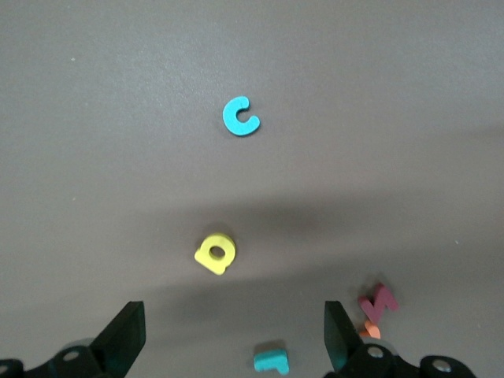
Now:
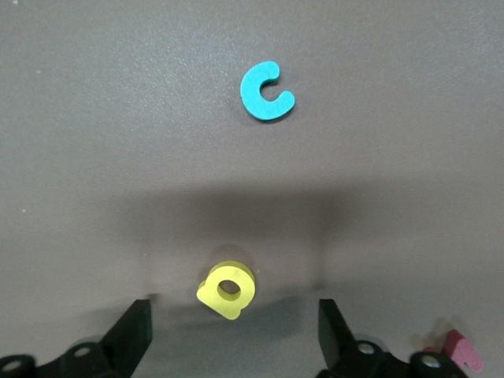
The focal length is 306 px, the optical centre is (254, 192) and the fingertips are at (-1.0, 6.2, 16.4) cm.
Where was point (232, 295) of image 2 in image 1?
[219, 257]
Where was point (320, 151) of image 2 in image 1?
[279, 156]
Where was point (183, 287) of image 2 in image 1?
[185, 252]
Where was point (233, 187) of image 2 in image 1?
[219, 181]
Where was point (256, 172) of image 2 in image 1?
[235, 170]
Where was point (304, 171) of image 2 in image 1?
[268, 169]
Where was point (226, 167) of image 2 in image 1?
[214, 167]
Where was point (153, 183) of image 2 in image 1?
[163, 179]
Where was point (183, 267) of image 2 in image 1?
[185, 238]
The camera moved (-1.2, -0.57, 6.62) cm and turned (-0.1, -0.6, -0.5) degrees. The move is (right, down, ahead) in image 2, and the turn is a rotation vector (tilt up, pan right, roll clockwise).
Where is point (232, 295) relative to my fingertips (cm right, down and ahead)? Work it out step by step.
In image 1: (219, 257)
Lens distortion: small
Without the rotation = (219, 257) rotated by (0.1, 0.6, 0.5) degrees = (222, 256)
Parallax in y = 256 − 295 = -39 px
Pixels from centre = 256 − 192 = 64 px
Depth = (focal length × move down − pixels from centre × move ahead) ÷ parallax = (306 × (-0.57) − 64 × 6.62) ÷ (-39) = (-174.42 − 423.68) ÷ (-39) = -598.1 ÷ (-39) = 15.3 cm
Right of the camera = (x − centre x) × depth ÷ focal length = (232 − 254) × 15.3 ÷ 306 = -1.1 cm
Down from the camera = (y − centre y) × depth ÷ focal length = (295 − 192) × 15.3 ÷ 306 = 5.2 cm
Offset = (right, down, depth) − fingertips = (-1.1, 5.2, 15.3) − (-1.0, 6.2, 16.4) = (-0.1, -1.0, -1.1) cm
Would closing now pinch that exact spot? maybe
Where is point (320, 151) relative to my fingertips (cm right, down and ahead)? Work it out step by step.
In image 1: (279, 156)
Lens distortion: small
Without the rotation = (279, 156) rotated by (0.1, 0.6, 0.5) degrees = (283, 156)
Parallax in x = 283 − 320 = -37 px
Pixels from centre = 283 − 254 = 29 px
Depth = (focal length × move right − pixels from centre × move ahead) ÷ parallax = (306 × (-1.2) − 29 × 6.62) ÷ (-37) = (-367.2 − 191.98) ÷ (-37) = -559.18 ÷ (-37) = 15.1 cm
Right of the camera = (x − centre x) × depth ÷ focal length = (320 − 254) × 15.1 ÷ 306 = 3.3 cm
Down from the camera = (y − centre y) × depth ÷ focal length = (151 − 192) × 15.1 ÷ 306 = -2.0 cm
Offset = (right, down, depth) − fingertips = (3.3, -2.0, 15.1) − (-1.0, 6.2, 16.4) = (4.3, -8.2, -1.3) cm
Would closing now pinch that exact spot? no
